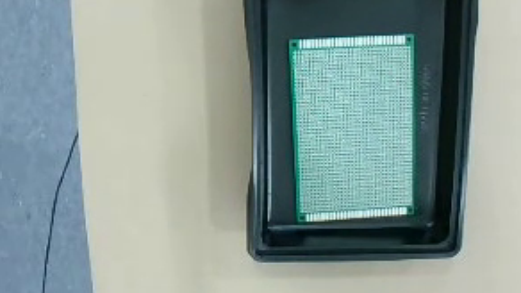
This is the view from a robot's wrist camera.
Give an estimate of the overall length of the green-edged grid at x=354, y=81. Answer in a sentence.
The true length of the green-edged grid at x=354, y=81, not its pixel size, is 4.7 inches.
Hey, how wide's the green-edged grid at x=354, y=81? Answer in a sentence.
The breadth of the green-edged grid at x=354, y=81 is about 3.1 inches.
Depth estimate for the green-edged grid at x=354, y=81, please. Answer in a sentence.
The camera's distance to the green-edged grid at x=354, y=81 comes out to 15.6 inches.
